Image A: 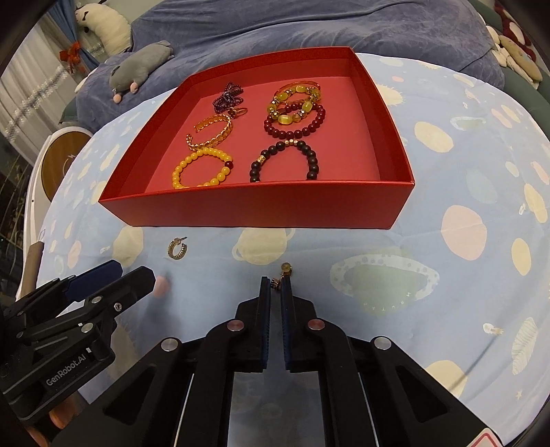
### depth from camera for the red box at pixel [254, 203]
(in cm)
12.2

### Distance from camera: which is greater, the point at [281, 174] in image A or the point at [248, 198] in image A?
point at [281, 174] in image A

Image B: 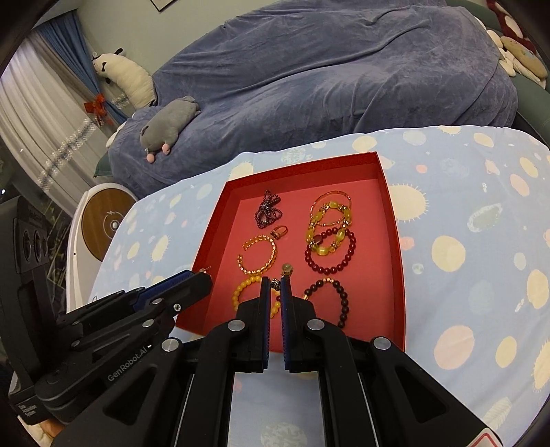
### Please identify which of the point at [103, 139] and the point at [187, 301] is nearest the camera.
point at [187, 301]

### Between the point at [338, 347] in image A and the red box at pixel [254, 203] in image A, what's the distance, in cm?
8.7

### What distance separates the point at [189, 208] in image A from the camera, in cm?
13.7

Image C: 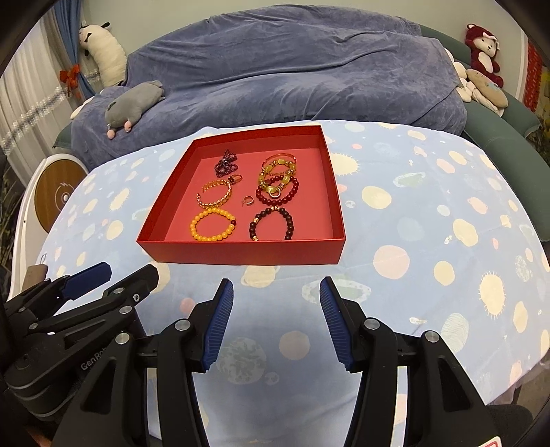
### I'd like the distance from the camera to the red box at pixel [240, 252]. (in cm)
22.1

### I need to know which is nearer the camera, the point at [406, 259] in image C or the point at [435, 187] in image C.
point at [406, 259] in image C

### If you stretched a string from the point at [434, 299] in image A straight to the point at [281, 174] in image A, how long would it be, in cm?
14.8

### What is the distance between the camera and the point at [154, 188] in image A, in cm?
20.3

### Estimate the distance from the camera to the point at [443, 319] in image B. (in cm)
15.1

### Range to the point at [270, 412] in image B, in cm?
16.8

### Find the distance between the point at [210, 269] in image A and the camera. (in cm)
14.8

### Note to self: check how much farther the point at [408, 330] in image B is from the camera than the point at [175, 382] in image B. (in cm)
11.2

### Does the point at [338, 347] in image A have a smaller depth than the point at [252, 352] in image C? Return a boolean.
True

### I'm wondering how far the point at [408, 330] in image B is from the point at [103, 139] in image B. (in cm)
192.4

